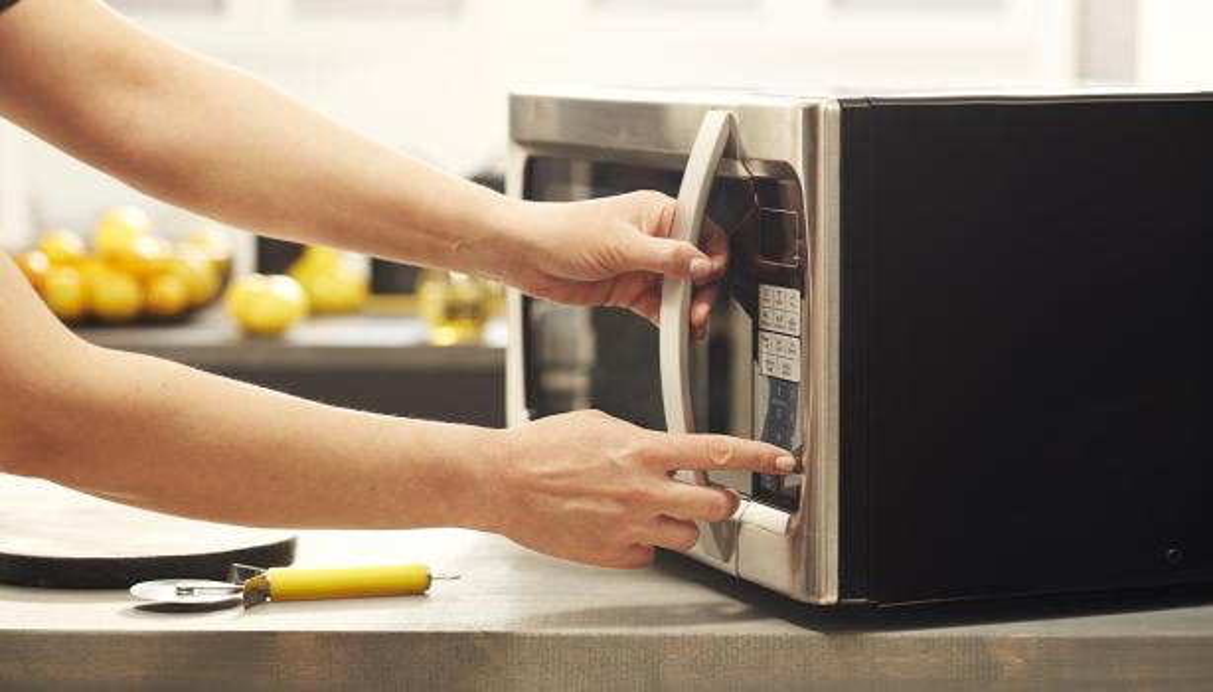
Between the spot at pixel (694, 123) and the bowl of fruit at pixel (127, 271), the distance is seven feet.
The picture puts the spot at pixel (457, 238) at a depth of seven feet.
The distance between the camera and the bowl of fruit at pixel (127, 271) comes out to thirteen feet.
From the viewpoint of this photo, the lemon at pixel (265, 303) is twelve feet away.
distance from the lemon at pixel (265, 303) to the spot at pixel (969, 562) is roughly six feet
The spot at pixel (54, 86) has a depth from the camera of seven feet.
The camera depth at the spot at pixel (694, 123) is six feet.
